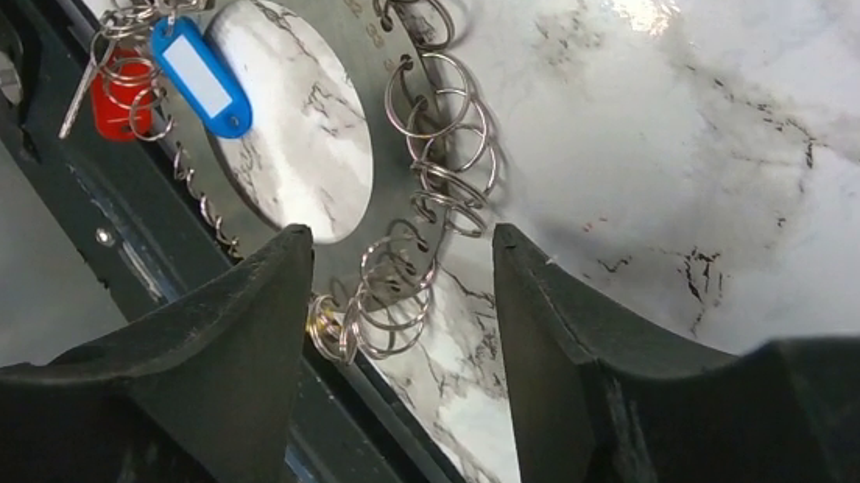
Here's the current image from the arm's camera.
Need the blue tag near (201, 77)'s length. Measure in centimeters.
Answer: The maximum extent of the blue tag near (201, 77) is roughly 5.0 cm.
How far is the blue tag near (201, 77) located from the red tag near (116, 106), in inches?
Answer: The vector from the blue tag near (201, 77) to the red tag near (116, 106) has a length of 2.3 in.
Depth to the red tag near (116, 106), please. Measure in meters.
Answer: The depth of the red tag near (116, 106) is 0.251 m.
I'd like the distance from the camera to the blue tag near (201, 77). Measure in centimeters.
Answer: The distance from the camera to the blue tag near (201, 77) is 21.9 cm.
